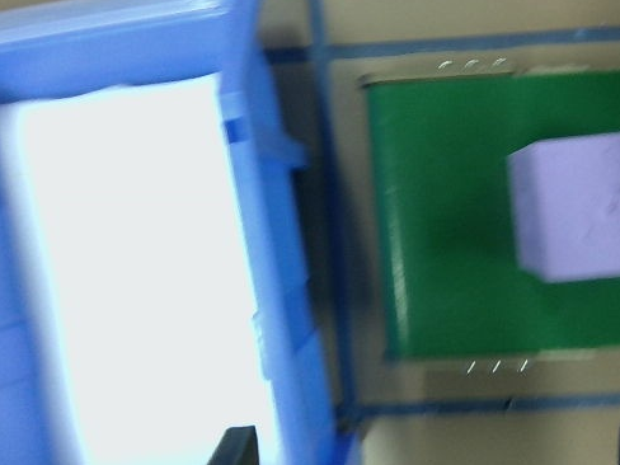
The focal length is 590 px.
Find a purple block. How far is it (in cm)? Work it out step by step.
Location: (595, 200)
Opposite edges: (588, 136), (603, 277)
Size in the image = √((603 − 588)² + (277 − 136)²) = 142 px
Real size ≈ 6.4 cm
Depth = focal length × real size ÷ size in the image = 590 × 6.4 ÷ 142 = 26.6 cm
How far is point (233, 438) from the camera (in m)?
0.13
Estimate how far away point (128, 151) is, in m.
0.35
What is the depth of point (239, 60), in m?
0.26
